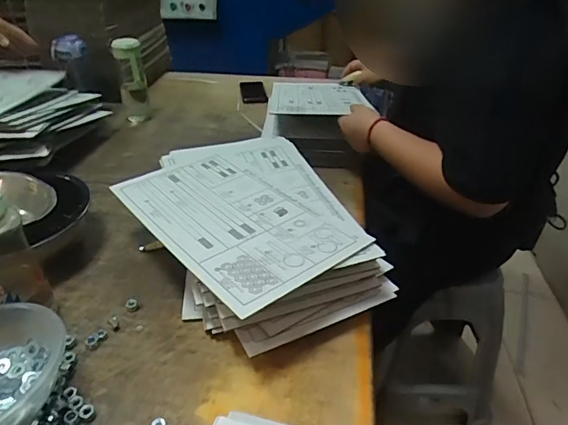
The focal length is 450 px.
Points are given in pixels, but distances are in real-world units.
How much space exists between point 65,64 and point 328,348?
40.68 inches

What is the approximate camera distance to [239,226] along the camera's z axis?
64.9cm

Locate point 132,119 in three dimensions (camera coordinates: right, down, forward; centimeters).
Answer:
(-41.3, -25.4, 122.4)

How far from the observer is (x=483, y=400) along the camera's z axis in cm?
123.9

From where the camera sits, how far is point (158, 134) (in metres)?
1.18

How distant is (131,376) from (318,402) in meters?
0.23

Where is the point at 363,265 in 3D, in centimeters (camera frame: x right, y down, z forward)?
(10.6, 7.2, 60.4)

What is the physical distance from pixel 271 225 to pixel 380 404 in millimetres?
791

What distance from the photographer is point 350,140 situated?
0.92 metres

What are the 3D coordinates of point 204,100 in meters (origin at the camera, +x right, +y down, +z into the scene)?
(-0.246, -0.348, 1.394)

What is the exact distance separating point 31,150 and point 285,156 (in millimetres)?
470

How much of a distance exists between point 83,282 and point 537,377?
142.6cm

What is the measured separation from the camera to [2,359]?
53.3cm

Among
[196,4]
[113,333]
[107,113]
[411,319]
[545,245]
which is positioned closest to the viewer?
[113,333]

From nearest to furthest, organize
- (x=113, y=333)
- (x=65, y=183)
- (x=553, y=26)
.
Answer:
(x=113, y=333), (x=553, y=26), (x=65, y=183)

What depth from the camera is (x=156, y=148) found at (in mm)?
1108

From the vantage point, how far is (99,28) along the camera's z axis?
1.21 metres

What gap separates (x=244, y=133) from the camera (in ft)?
3.91

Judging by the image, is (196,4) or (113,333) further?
(196,4)

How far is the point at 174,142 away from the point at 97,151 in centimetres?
18.8

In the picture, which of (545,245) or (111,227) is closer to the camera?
(111,227)

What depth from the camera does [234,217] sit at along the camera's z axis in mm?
670

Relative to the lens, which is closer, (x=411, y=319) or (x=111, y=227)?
(x=111, y=227)
